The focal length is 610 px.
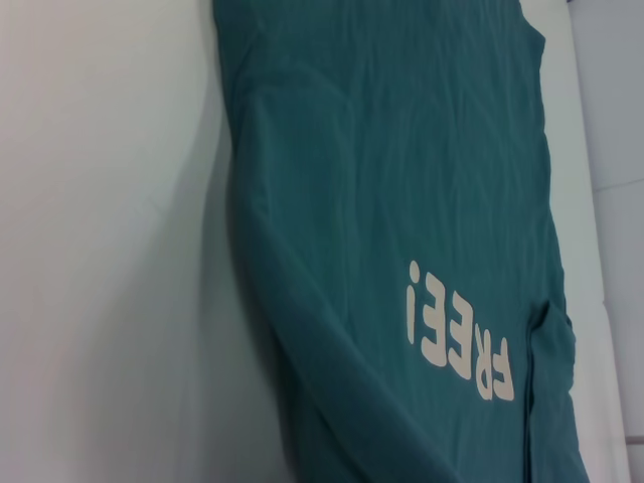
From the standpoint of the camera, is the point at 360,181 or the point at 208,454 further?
the point at 360,181

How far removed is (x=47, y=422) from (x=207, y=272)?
0.246 ft

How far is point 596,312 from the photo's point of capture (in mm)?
812

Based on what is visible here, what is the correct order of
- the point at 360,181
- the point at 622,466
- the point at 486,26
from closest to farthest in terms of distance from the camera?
the point at 360,181
the point at 486,26
the point at 622,466

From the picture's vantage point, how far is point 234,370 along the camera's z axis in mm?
218

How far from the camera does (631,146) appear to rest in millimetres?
954

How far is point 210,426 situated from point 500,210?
38.1 centimetres

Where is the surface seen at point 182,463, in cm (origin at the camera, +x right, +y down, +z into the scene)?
(-4.1, 6.7, 19.1)

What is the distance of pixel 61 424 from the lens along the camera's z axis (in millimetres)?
160

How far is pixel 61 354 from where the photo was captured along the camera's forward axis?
16.4 centimetres

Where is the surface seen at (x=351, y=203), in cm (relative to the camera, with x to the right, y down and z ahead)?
(1.8, -2.1, 30.3)

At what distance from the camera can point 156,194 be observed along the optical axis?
20.3 centimetres

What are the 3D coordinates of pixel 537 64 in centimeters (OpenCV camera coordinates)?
(26.3, -21.4, 73.2)

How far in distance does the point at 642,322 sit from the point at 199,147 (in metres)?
0.817

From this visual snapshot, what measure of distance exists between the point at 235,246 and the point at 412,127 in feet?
0.668

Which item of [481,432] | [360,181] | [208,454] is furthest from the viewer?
[481,432]

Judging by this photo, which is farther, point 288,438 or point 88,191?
point 288,438

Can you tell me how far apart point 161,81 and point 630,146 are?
36.25 inches

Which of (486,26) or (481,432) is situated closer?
(481,432)

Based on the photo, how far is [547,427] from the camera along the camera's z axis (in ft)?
1.661

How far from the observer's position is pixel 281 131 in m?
0.252

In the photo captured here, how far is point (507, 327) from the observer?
47.9 cm

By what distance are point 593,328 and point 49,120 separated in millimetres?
751
